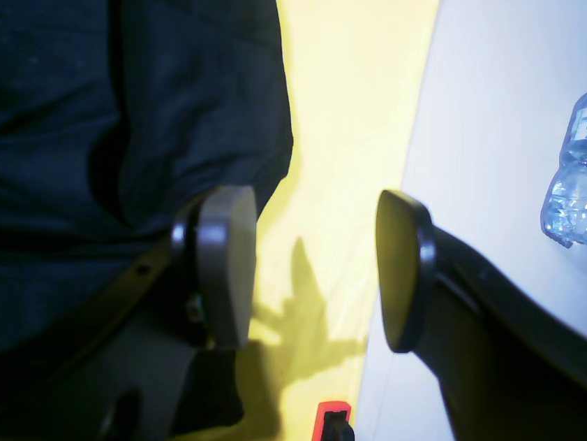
Give me the range from the camera to the red clip near 327,424.
27.8 centimetres.

Quick one: depth of point 517,270?
39.2 centimetres.

What's the distance to the T-shirt near 37,152 from the camera position?
19.3 centimetres.

Please report the distance between the lens and point 102,73.
20.5 centimetres.

